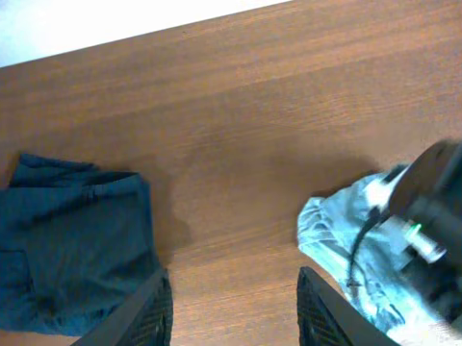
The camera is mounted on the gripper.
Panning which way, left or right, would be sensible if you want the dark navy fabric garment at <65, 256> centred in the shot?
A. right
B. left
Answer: B
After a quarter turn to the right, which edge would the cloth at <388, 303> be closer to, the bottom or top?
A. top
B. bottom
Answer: B
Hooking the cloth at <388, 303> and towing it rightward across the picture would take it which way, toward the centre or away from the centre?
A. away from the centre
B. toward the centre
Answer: A
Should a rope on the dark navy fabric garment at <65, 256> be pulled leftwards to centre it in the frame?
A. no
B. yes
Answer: A
